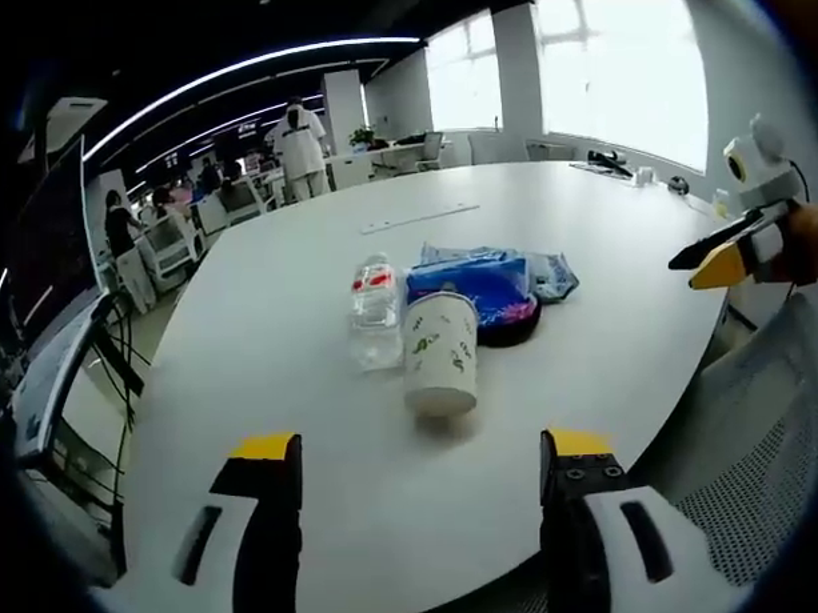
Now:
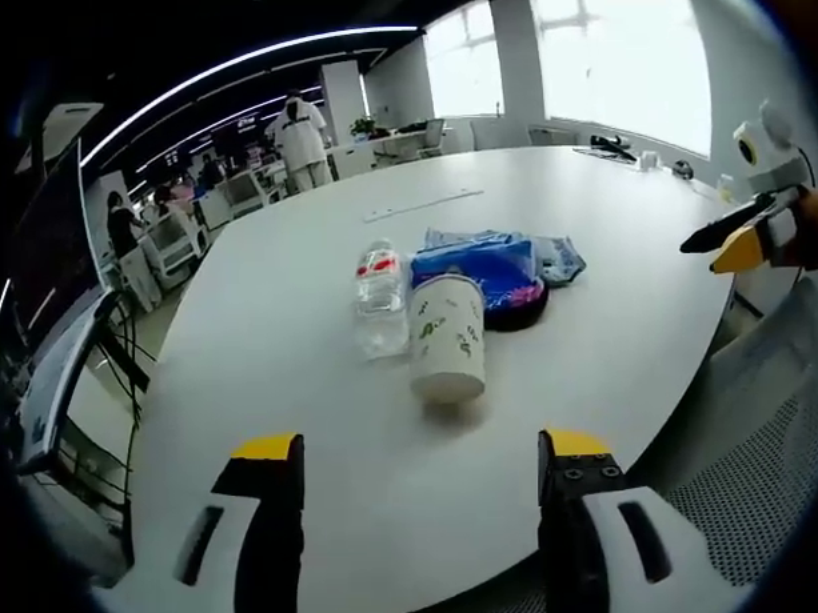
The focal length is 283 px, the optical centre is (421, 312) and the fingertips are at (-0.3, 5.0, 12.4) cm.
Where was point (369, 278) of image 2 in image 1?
[365, 292]
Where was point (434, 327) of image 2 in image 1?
[428, 342]
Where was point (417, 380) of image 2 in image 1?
[410, 393]
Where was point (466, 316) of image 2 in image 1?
[459, 332]
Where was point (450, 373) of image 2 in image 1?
[443, 388]
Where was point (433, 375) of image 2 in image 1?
[426, 389]
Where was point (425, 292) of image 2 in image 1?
[419, 308]
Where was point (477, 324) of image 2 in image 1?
[470, 340]
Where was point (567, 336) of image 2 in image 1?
[560, 351]
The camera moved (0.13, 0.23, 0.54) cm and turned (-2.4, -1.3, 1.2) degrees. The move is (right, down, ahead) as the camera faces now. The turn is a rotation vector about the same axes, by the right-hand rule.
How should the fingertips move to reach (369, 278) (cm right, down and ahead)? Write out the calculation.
Match in image 1: (365, 292)
Lens distortion: small
With the camera's turn undone = (365, 292) rotated by (2.4, 1.3, -1.2) degrees = (371, 281)
Parallax in y = 281 - 278 = 3 px, too small to triangulate
Depth ≈ 27.6 cm
Right of the camera = (x - centre x) * depth / focal length = (369 - 421) * 27.6 / 283 = -5.1 cm
Down from the camera = (y - centre y) * depth / focal length = (278 - 312) * 27.6 / 283 = -3.3 cm
Offset = (right, down, depth) - fingertips = (-5.1, -3.3, 27.6) - (-0.3, 5.0, 12.4) = (-4.8, -8.3, 15.2) cm
Between the fingers? no
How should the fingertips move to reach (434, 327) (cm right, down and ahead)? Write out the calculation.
Match in image 1: (428, 342)
Lens distortion: small
With the camera's turn undone = (428, 342) rotated by (2.4, 1.3, -1.2) degrees = (435, 330)
Parallax in y = 330 - 327 = 3 px, too small to triangulate
Depth ≈ 19.9 cm
Right of the camera = (x - centre x) * depth / focal length = (434 - 421) * 19.9 / 283 = 0.9 cm
Down from the camera = (y - centre y) * depth / focal length = (327 - 312) * 19.9 / 283 = 1.1 cm
Offset = (right, down, depth) - fingertips = (0.9, 1.1, 19.9) - (-0.3, 5.0, 12.4) = (1.2, -3.9, 7.5) cm
Between the fingers? no
